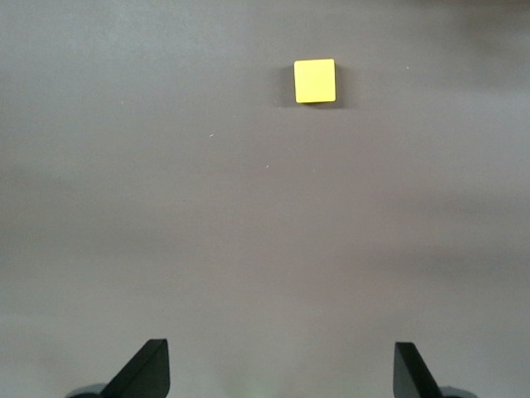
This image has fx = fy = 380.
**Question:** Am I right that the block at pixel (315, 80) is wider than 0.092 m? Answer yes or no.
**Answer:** No

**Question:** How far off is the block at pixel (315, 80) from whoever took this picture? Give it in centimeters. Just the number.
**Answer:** 47.3

